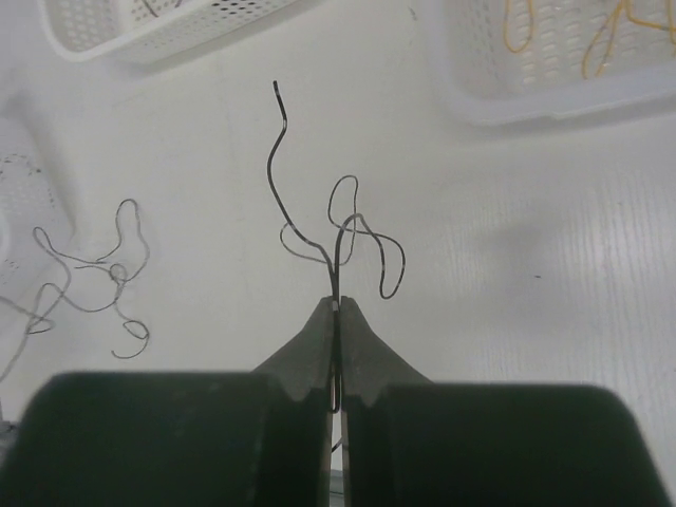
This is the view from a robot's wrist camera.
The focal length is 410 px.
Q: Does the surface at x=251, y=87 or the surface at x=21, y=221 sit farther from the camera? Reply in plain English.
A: It would be the surface at x=21, y=221.
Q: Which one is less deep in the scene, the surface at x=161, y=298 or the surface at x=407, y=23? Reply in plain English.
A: The surface at x=407, y=23 is the nearer one.
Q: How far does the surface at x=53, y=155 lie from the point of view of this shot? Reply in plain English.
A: That's 59.5 centimeters.
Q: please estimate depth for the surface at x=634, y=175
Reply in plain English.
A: That's 28.8 centimeters.
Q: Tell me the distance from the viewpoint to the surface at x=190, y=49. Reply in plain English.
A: Depth: 45.9 centimeters.
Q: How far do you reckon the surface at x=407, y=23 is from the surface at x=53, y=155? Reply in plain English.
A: ~53.7 centimeters
